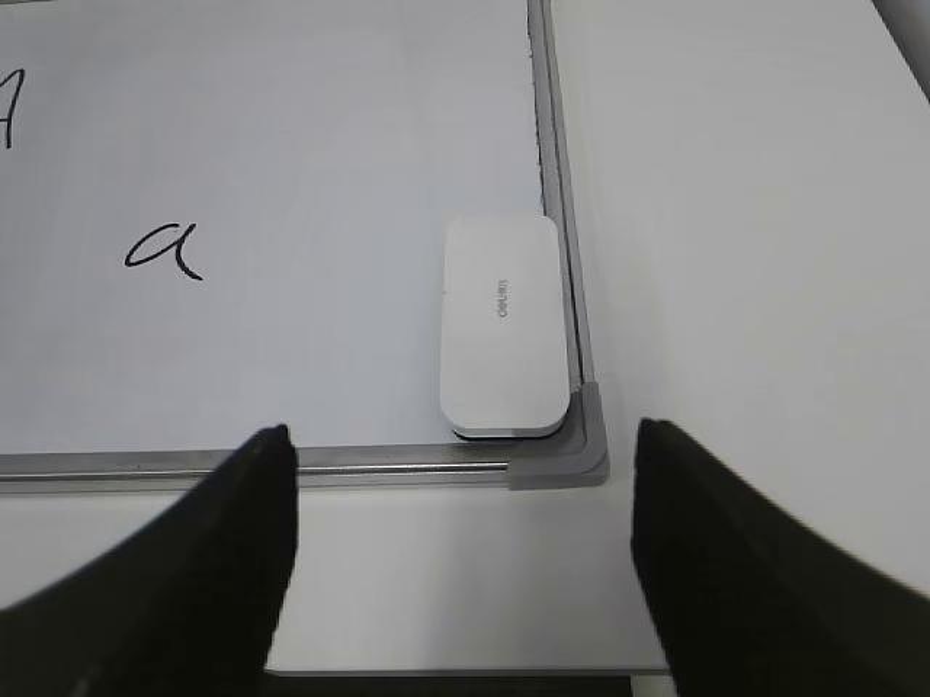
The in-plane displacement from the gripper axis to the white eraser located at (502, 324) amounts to 2.4 centimetres to the right and 7.4 centimetres down.
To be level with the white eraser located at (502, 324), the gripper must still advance 22.0 centimetres.
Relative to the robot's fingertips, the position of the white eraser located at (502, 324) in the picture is higher.
